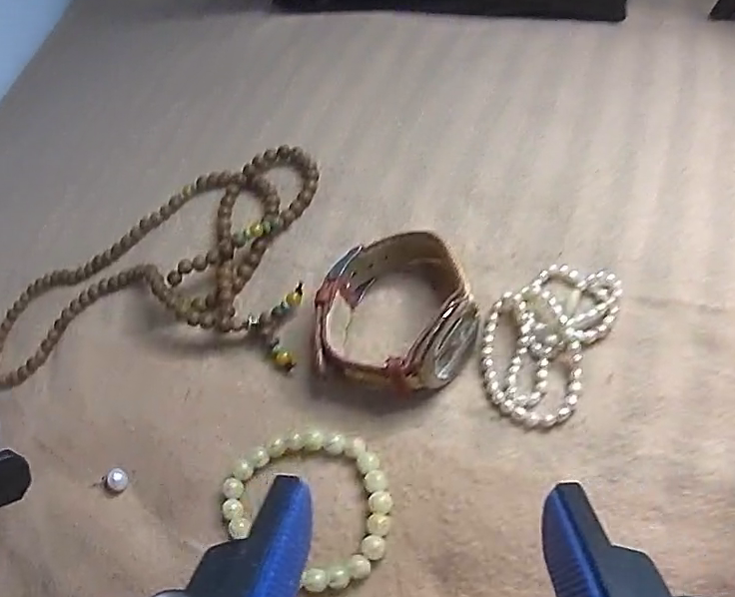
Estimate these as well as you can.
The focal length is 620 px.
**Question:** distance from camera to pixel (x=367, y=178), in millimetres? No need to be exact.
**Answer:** 274 millimetres

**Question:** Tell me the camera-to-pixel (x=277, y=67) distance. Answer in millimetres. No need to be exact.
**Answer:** 350 millimetres

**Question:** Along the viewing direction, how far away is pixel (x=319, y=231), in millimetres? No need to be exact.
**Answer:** 266 millimetres

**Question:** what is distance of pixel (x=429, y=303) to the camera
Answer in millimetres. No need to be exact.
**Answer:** 228 millimetres

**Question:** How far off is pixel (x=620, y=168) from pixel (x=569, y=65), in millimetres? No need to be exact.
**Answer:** 76 millimetres

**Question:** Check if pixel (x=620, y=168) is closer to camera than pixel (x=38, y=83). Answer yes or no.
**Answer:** Yes

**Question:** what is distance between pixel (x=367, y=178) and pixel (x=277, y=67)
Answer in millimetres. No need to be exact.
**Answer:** 127 millimetres

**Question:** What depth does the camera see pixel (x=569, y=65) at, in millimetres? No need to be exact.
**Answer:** 278 millimetres

